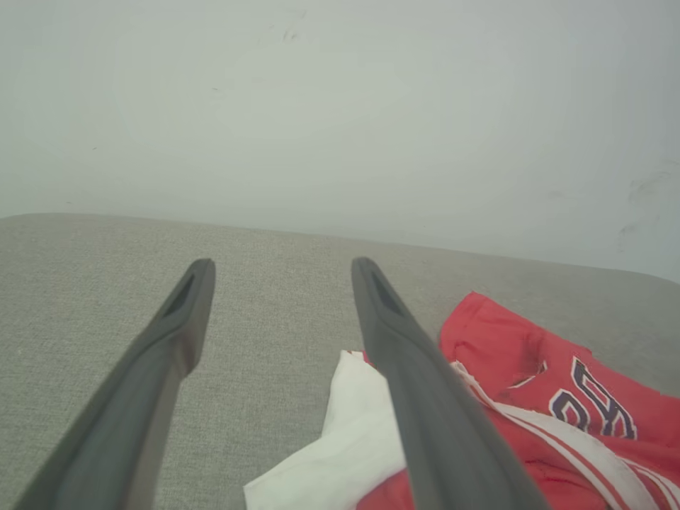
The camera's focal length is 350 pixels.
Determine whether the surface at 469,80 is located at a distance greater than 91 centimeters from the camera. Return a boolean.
false
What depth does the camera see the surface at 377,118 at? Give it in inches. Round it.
23 inches
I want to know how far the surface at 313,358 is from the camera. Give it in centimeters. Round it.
29 centimeters
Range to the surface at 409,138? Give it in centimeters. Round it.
61 centimeters
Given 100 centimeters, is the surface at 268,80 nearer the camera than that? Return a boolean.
true
